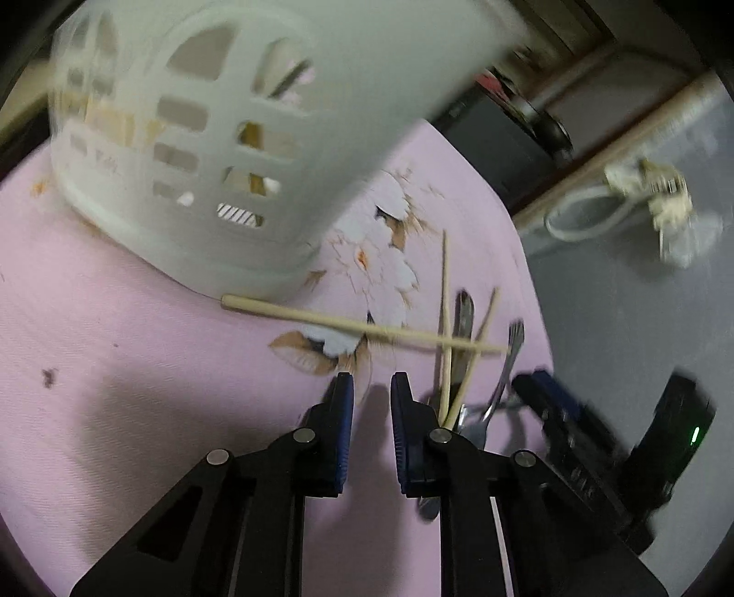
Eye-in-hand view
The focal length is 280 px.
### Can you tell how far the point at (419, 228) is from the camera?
9.4 in

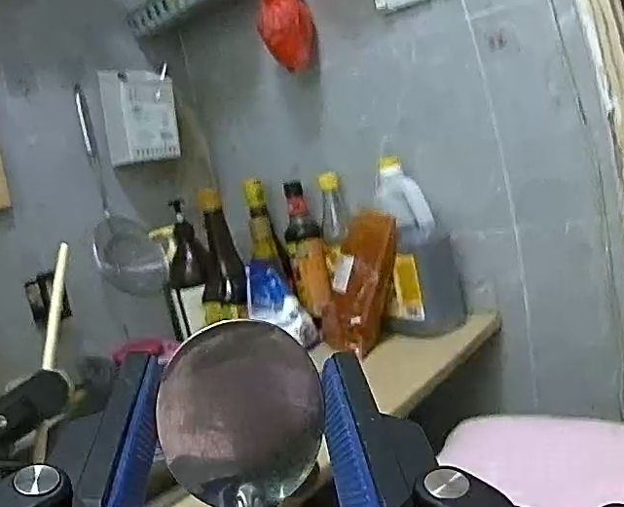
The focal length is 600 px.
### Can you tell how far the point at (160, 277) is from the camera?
39.0 in

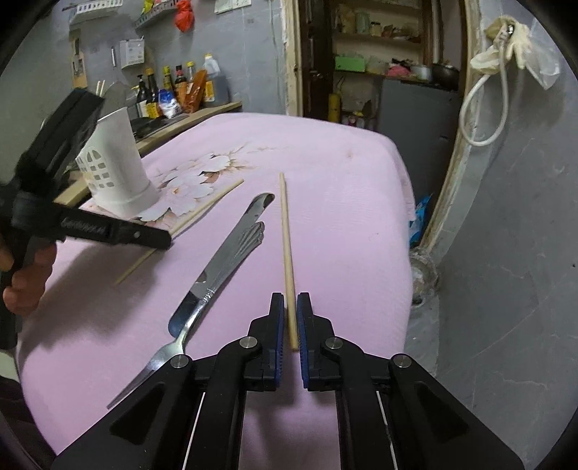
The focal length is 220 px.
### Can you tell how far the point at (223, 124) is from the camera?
17.9 in

